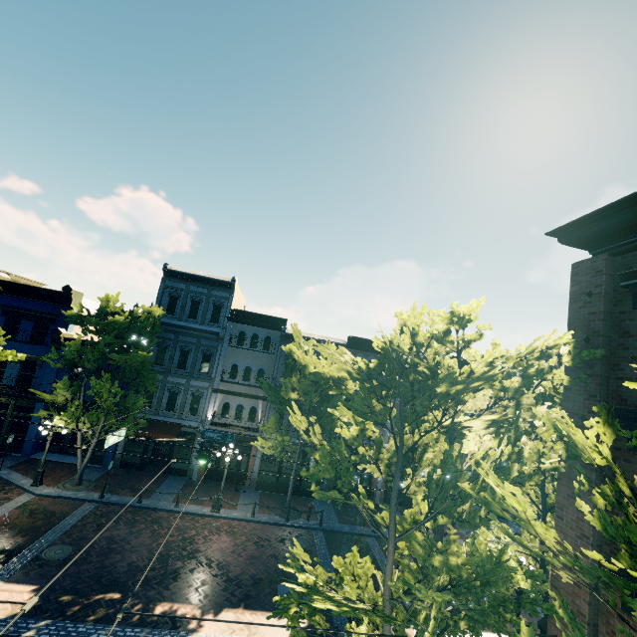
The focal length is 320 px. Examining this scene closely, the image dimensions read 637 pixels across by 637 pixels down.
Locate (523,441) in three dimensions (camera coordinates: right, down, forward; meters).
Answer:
(4.83, 2.90, 7.52)

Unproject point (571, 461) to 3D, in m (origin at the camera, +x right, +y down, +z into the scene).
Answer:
(5.37, 3.03, 6.75)

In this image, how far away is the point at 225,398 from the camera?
917 inches

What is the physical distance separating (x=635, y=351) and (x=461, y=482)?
16.0 ft

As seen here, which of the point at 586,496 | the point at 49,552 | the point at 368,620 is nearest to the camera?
the point at 586,496

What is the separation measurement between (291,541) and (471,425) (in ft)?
46.2

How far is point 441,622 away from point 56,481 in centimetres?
2106

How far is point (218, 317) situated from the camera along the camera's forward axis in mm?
23906

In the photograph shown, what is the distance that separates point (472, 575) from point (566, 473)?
3.34m

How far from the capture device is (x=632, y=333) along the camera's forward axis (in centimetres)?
697

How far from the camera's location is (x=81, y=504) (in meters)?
16.7

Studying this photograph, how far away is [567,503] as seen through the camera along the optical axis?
738cm

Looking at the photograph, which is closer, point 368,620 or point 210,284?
point 368,620

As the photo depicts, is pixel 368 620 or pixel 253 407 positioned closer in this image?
pixel 368 620

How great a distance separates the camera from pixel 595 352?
24.4 ft

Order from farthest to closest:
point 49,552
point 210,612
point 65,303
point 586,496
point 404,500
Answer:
point 404,500 → point 65,303 → point 49,552 → point 210,612 → point 586,496

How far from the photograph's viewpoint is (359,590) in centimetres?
802

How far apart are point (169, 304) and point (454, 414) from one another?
71.1ft

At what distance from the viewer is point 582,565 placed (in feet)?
7.79

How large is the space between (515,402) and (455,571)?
407 centimetres

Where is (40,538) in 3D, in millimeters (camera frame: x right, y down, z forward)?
(-11826, 9372, 13539)

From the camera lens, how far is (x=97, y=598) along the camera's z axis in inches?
437

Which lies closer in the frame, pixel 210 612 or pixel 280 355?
pixel 210 612
